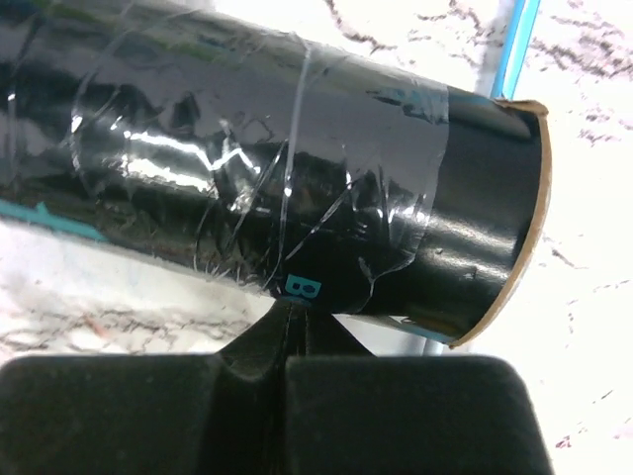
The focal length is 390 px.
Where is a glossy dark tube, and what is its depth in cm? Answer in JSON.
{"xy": [223, 147], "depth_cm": 8.0}
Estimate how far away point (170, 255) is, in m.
0.094
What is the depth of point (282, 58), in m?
0.084
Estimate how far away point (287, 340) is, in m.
0.090
